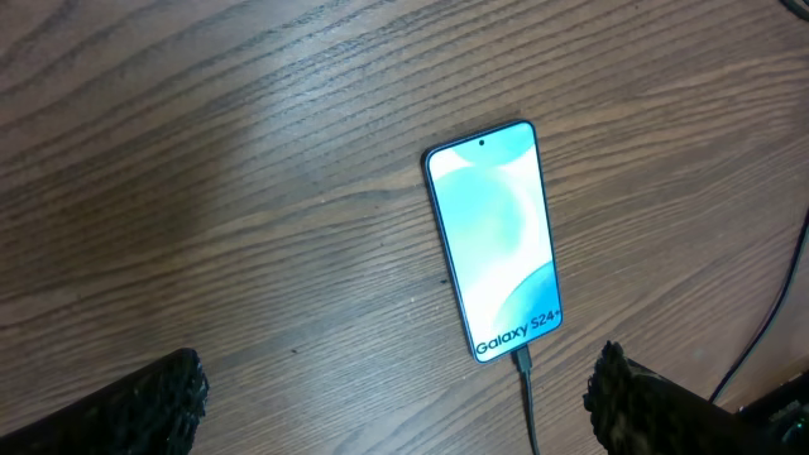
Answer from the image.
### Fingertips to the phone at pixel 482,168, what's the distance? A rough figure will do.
18cm

